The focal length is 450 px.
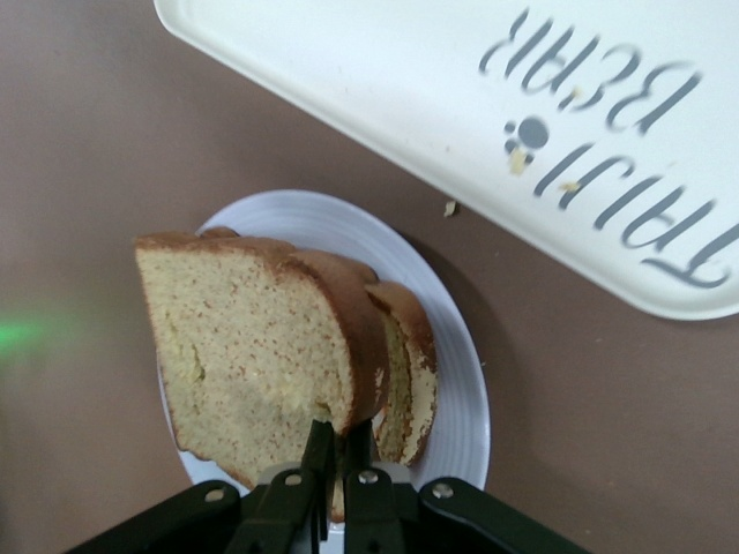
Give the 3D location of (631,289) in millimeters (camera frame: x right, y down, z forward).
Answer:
(105, 4, 180)

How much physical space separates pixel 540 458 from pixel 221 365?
15.3cm

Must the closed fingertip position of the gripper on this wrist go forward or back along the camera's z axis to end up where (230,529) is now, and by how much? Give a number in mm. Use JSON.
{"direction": "back", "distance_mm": 58}

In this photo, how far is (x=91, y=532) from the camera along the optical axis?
415 millimetres

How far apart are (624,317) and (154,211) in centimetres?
31.1

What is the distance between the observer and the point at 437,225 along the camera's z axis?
0.22m

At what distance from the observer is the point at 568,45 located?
0.610ft

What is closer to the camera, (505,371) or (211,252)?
(211,252)

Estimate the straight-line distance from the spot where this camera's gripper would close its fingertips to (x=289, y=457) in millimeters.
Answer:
21

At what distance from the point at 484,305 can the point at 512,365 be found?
0.03m

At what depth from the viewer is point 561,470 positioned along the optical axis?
20.6 cm

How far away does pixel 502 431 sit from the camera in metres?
0.22

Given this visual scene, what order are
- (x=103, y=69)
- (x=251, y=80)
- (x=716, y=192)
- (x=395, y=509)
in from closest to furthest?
1. (x=395, y=509)
2. (x=716, y=192)
3. (x=251, y=80)
4. (x=103, y=69)

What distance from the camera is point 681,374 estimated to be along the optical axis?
17.9cm

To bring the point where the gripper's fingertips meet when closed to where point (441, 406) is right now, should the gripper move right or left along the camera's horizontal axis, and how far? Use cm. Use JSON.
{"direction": "right", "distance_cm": 4.2}

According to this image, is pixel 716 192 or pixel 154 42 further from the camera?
pixel 154 42

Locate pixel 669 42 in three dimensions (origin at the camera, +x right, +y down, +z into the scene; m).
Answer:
(0.114, -0.091, 0.169)

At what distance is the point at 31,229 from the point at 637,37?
0.50 meters

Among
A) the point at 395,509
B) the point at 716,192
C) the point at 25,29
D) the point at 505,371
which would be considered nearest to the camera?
the point at 395,509

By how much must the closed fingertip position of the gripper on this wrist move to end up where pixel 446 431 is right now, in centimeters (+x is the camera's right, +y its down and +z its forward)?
(4.4, 0.8, 3.6)

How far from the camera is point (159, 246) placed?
194 mm

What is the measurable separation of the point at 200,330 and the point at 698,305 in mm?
197

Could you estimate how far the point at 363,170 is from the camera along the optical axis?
0.791 feet

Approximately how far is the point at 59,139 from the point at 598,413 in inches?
17.95

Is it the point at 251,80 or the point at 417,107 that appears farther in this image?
the point at 251,80

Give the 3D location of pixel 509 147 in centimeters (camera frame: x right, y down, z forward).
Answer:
(6.2, -5.9, 20.1)

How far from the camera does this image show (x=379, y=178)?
23.7 centimetres
